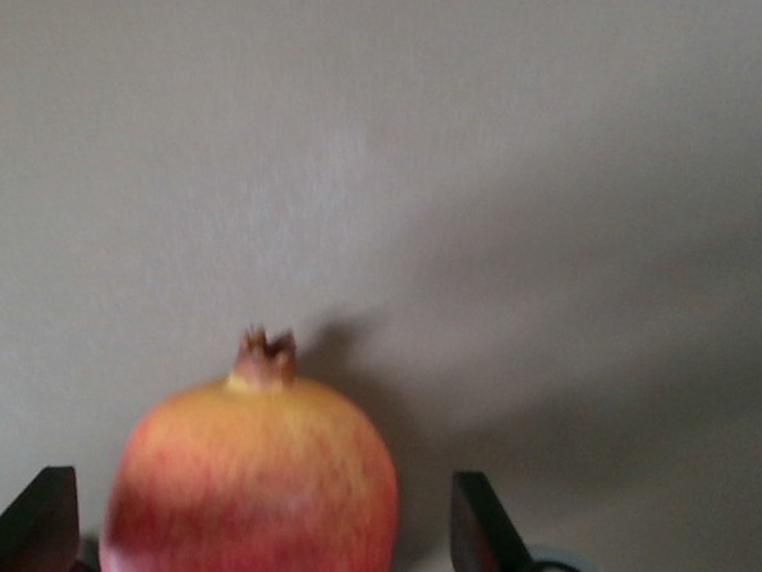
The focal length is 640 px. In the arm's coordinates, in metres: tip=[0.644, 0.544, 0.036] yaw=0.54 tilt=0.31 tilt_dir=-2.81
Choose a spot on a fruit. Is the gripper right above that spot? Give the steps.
Fruit: pixel (253, 505)
Going straight down, the gripper lands at: (269, 485)
Offset right in the image ≈ 0.007 m (measured parallel to the ground, though from here the point appears left of the landing spot)
Offset up in the image ≈ 0.008 m (measured parallel to the ground, though from here the point appears below the landing spot)
Image right, in the arm's axes = (cos(yaw), sin(yaw)) = (cos(0.54), sin(0.54)) = (0.858, 0.514)
Image up, in the arm's axes = (-sin(yaw), cos(yaw)) = (-0.514, 0.858)
Move = offset right × image right + offset up × image up = 0.007 × (0.858, 0.514) + 0.008 × (-0.514, 0.858) = (0.002, 0.010) m
New position = tip + move = (0.644, 0.544) + (0.002, 0.010) = (0.646, 0.554) m
Length of the move = √(0.002² + 0.010²) = 0.010 m
Lined up (within 0.02 m)? 0.010 < 0.02, so yes
